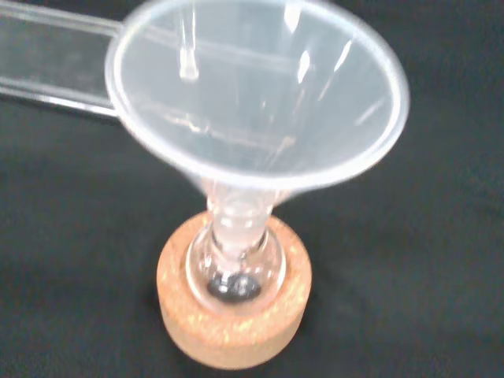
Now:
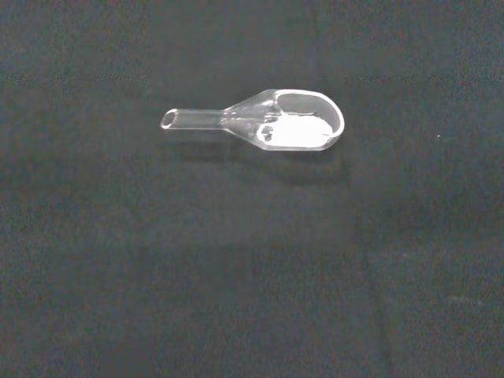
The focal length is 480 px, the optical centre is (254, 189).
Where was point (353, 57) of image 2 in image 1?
out of view
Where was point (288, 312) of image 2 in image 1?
out of view
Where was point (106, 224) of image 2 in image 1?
[472, 299]
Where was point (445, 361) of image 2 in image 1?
out of view
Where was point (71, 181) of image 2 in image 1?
[432, 253]
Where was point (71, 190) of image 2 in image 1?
[434, 261]
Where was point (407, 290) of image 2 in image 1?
out of view
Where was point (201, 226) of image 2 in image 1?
out of view
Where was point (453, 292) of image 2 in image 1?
out of view
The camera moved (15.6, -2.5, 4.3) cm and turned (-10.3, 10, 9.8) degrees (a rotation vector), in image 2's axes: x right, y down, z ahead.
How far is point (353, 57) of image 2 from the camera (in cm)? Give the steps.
Match in image 1: out of view, so can't triangulate
Depth ≈ 33.9 cm
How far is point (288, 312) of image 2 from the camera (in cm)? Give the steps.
Match in image 1: out of view, so can't triangulate
Depth ≈ 24.1 cm
